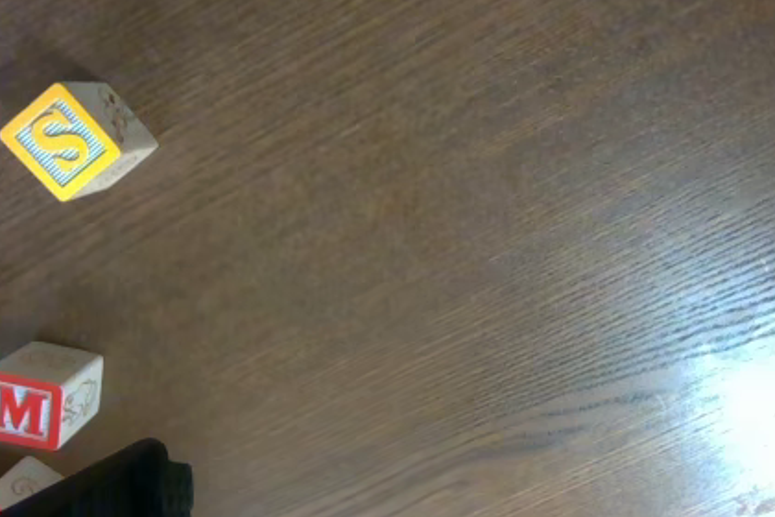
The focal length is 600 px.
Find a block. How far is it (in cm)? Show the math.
Location: (78, 137)
Edges: (36, 176), (123, 100)
Size in pixels = sqrt((123 - 36)**2 + (176 - 100)**2) = 116 px
Physical size ~ 4.1 cm
Distance from the camera = focal length * physical size / size in pixels = 600 * 4.1 / 116 = 21.2 cm
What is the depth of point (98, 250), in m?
0.25
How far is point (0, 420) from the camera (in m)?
0.23
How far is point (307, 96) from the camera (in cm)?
23.5
